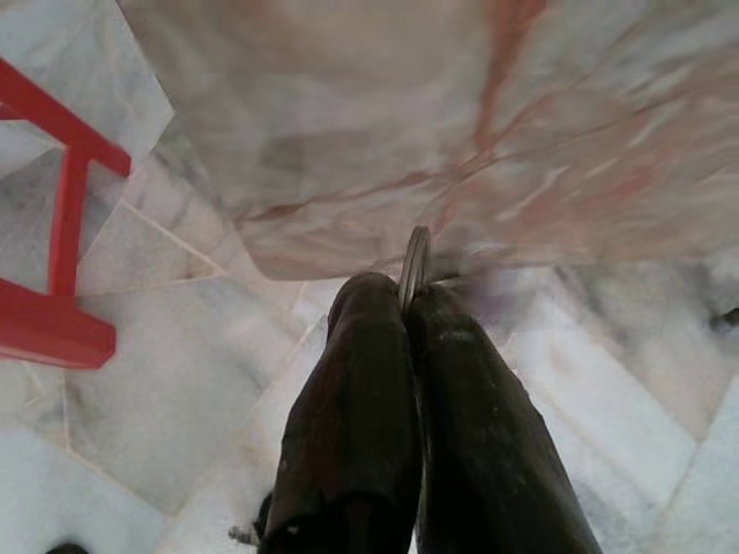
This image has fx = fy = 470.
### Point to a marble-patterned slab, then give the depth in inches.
[462, 128], 8.8 in

